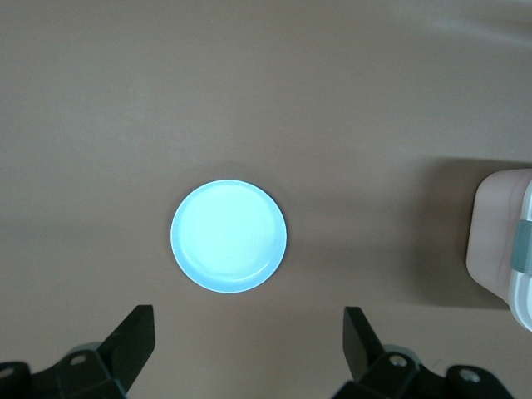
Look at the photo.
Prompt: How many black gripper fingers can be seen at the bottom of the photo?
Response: There are two black gripper fingers.

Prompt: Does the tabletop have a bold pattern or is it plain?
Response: Plain

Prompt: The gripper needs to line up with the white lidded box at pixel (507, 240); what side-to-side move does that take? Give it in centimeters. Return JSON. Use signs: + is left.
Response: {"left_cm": -34.0}

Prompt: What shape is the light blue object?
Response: Round, like a disc

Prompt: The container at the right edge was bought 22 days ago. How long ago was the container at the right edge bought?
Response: 22 days ago

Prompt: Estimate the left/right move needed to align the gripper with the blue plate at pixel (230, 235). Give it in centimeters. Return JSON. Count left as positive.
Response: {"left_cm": 5.3}

